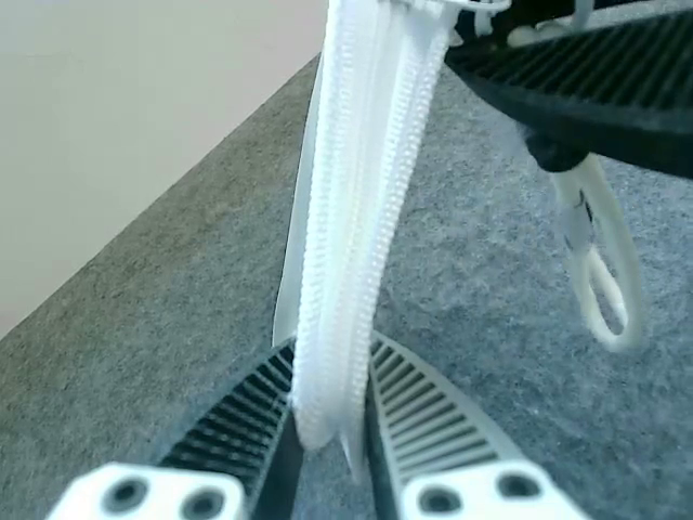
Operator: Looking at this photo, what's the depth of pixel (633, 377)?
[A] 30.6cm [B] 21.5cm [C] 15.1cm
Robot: [B]
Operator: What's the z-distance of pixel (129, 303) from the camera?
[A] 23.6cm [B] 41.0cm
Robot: [B]
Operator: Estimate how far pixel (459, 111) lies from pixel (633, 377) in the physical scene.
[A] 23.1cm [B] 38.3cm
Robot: [A]
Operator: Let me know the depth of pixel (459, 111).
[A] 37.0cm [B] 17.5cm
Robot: [A]
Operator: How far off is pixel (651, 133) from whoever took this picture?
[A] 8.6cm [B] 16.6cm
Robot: [A]
